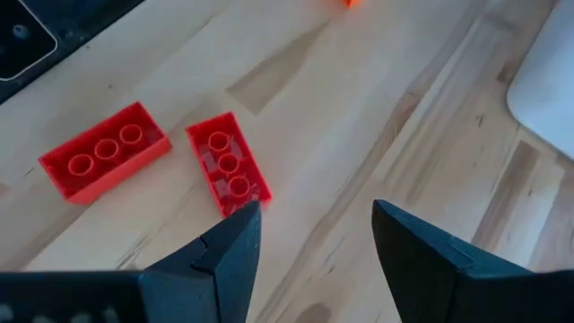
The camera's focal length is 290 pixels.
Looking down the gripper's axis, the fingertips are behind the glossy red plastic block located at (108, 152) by 0.07 meters.
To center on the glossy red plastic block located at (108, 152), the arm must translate left.
